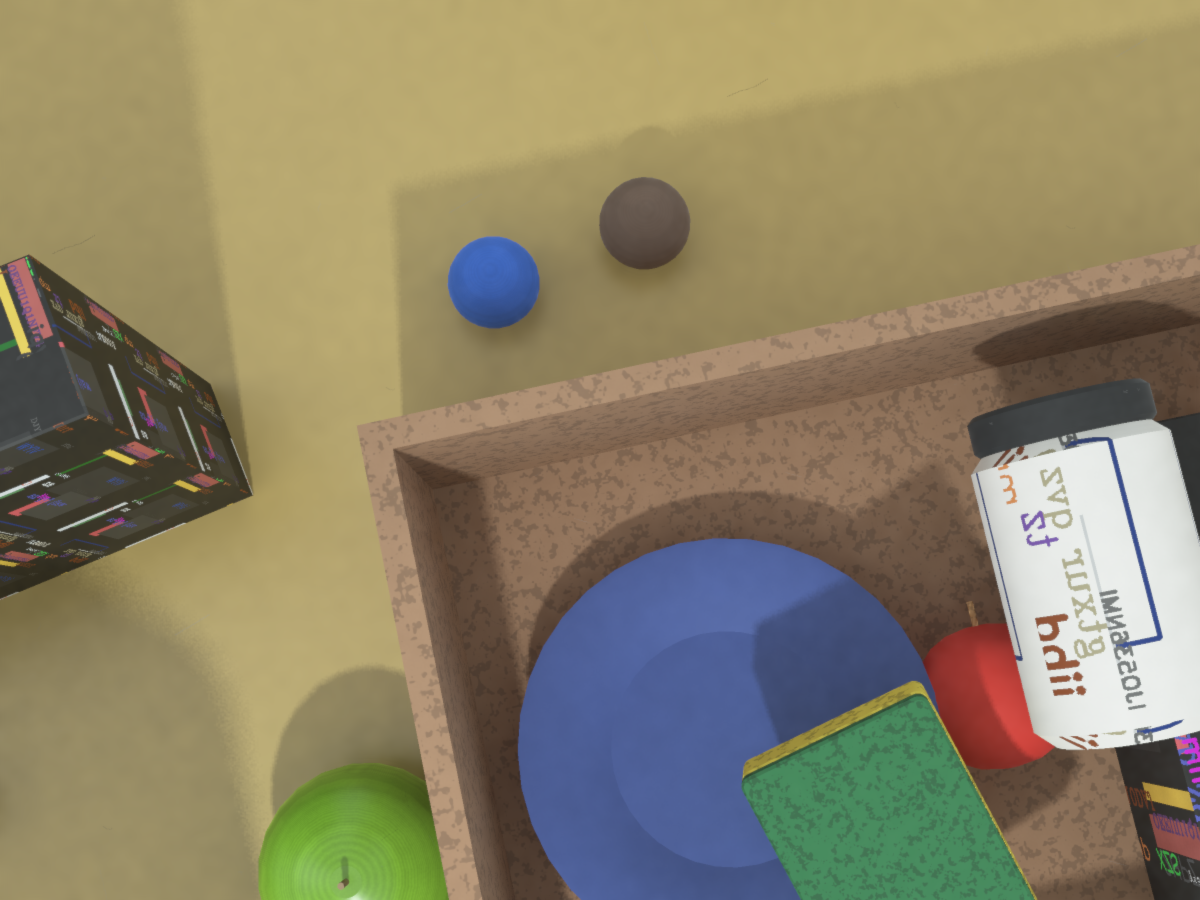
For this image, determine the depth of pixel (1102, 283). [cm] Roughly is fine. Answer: It's 51 centimetres away.
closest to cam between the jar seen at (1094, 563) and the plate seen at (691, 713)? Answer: That's the jar.
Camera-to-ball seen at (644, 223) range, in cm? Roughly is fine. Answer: 60 centimetres or so.
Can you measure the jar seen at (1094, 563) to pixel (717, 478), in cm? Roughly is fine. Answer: They're about 18 centimetres apart.
